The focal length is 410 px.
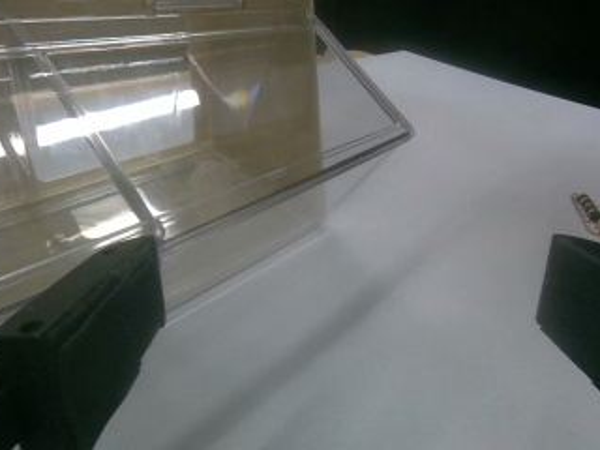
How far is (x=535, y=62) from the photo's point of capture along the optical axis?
626 millimetres

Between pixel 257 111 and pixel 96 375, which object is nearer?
pixel 96 375

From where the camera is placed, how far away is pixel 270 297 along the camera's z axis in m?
0.206

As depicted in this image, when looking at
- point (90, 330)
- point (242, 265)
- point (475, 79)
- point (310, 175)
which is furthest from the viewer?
point (475, 79)

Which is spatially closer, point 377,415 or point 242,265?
point 377,415

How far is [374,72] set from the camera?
1.864ft

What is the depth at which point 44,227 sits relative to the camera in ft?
0.775

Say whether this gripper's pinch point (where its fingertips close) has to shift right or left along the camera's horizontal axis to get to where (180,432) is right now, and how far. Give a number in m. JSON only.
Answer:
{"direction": "left", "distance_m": 0.055}

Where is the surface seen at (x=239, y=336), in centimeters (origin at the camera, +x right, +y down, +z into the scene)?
(-2.7, 5.0, 18.5)

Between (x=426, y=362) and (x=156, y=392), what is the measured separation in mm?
115

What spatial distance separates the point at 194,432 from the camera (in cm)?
14.8

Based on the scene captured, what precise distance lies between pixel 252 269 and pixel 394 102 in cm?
32.9

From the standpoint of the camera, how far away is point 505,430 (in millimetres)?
159

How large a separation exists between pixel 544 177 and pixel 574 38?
14.78 inches

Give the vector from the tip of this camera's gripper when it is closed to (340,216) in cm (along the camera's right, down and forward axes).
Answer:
(1.5, -1.3, 15.7)

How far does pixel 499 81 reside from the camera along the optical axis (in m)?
0.596

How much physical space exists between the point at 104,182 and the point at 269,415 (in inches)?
7.40

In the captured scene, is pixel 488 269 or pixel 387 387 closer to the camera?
pixel 387 387

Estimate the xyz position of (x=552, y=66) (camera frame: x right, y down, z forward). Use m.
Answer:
(0.387, -0.243, 0.611)

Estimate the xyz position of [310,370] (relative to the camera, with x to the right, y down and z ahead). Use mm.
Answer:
(4, 62, 174)

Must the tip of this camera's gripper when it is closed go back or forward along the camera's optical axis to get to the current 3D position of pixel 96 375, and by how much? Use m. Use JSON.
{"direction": "back", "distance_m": 0.048}

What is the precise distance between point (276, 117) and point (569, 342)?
0.208 metres

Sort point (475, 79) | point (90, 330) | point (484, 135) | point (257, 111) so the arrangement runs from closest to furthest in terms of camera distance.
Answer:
point (90, 330) < point (257, 111) < point (484, 135) < point (475, 79)

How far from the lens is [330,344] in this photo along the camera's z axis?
18.6cm

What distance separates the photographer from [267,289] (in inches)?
8.24

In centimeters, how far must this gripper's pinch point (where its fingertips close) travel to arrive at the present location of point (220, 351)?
9.2

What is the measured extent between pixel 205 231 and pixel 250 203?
0.020 meters
